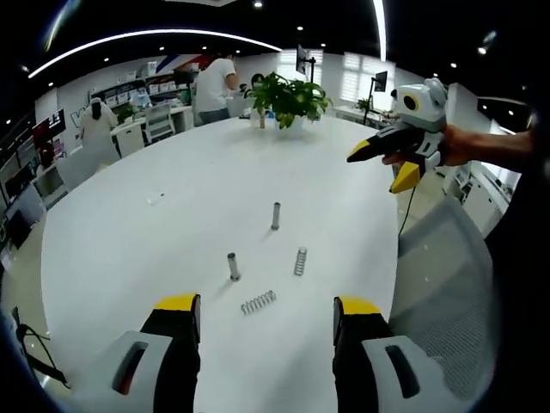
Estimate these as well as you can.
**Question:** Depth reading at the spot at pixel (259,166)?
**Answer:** 57.5cm.

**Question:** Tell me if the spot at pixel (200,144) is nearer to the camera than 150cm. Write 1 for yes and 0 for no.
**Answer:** 1

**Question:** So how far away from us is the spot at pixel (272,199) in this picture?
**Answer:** 43.8cm.

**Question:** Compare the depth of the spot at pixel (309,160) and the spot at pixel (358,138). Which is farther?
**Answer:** The spot at pixel (358,138).

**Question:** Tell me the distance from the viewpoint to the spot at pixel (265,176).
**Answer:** 52.2cm.

